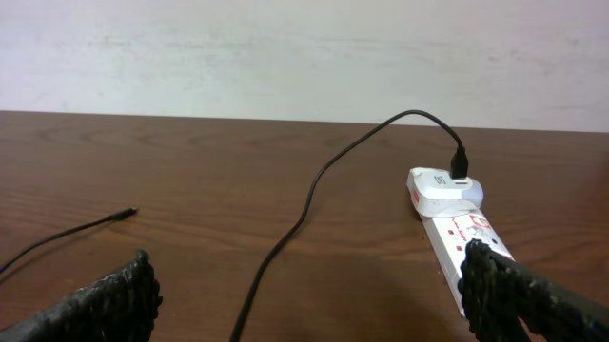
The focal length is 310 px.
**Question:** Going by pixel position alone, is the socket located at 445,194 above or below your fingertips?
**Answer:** The socket located at 445,194 appears above the fingertips in the photo.

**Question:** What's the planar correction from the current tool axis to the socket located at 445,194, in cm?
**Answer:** In gripper coordinates, pointing the fingers straight at the socket located at 445,194 calls for a shift of 15.0cm right and 8.7cm down.

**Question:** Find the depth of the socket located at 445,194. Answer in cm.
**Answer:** It's 32.3cm away.

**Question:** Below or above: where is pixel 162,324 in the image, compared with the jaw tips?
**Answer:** Pixel 162,324 appears below the jaw tips in the image.

